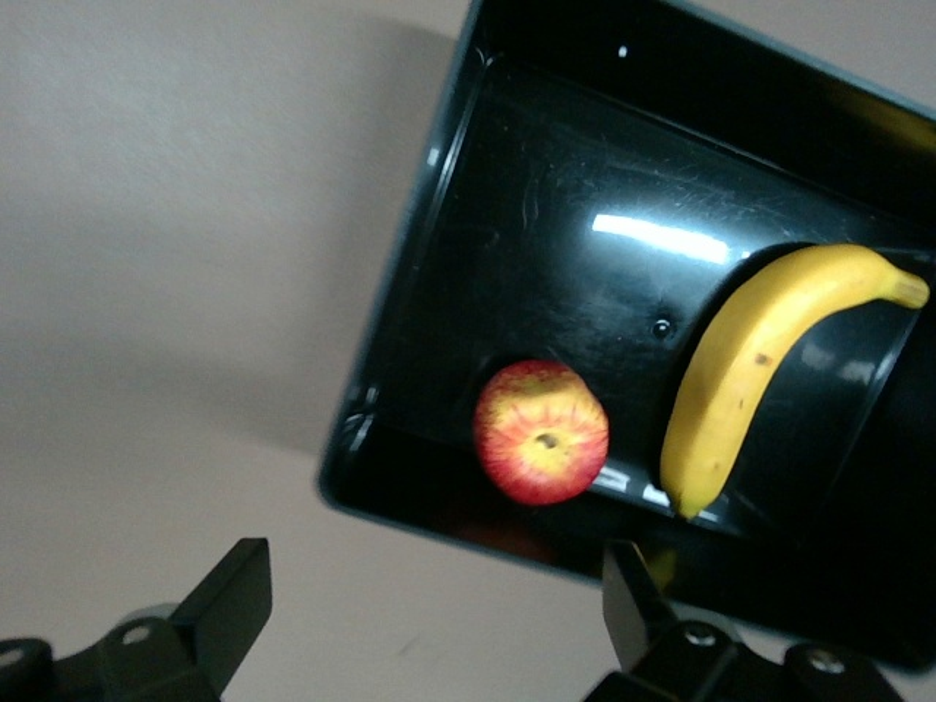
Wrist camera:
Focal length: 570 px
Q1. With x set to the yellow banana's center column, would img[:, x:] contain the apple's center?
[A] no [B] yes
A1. A

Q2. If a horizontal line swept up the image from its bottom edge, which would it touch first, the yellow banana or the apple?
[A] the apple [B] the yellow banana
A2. A

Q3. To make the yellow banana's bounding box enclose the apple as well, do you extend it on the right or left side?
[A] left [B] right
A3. A

